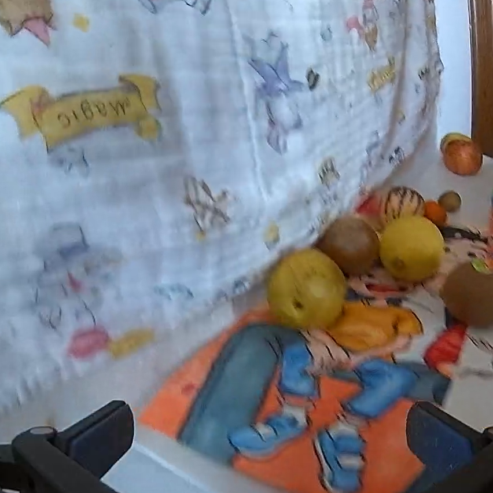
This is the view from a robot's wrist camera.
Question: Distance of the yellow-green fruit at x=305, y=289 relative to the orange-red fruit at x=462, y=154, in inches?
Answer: 19.3 inches

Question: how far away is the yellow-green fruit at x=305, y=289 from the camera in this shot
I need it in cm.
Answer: 26.2 centimeters

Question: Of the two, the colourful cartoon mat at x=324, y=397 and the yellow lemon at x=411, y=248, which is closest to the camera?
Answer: the colourful cartoon mat

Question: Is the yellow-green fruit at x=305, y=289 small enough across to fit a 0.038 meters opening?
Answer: no

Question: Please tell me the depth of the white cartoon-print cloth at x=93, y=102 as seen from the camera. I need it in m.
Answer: 0.140 meters

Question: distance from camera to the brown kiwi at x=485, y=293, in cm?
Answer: 25.9 centimeters

